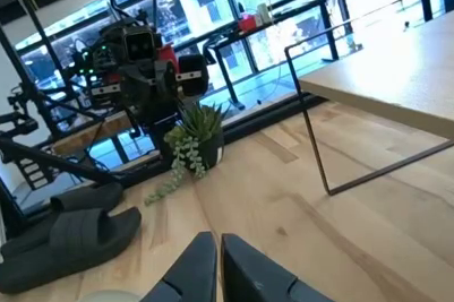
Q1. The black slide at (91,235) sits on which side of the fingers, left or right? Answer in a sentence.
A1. Compared with the jaws, the black slide at (91,235) is off to the left.

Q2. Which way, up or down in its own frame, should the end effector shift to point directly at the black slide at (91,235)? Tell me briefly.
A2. The gripper should go down.

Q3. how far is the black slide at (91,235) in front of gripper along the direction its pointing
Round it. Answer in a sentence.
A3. The axial distance from the jaws to the black slide at (91,235) is 36 centimetres.

